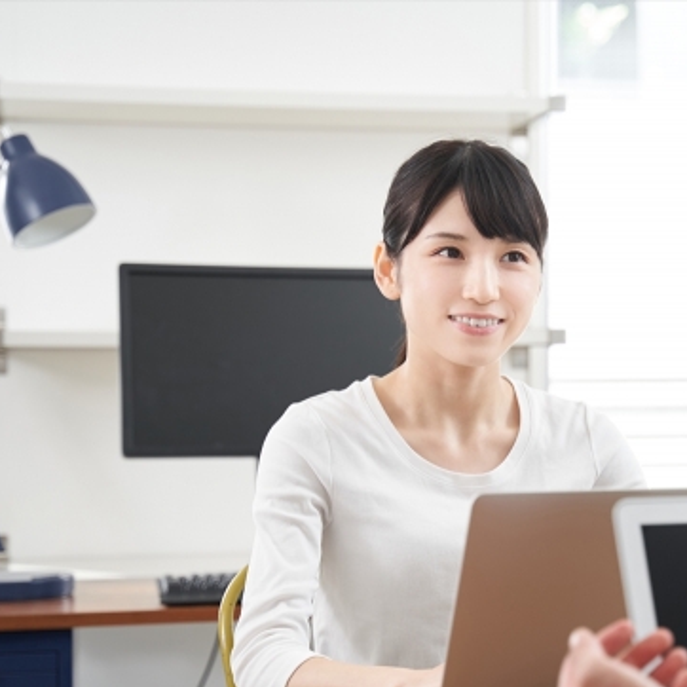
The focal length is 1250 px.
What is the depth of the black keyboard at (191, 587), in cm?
230.5
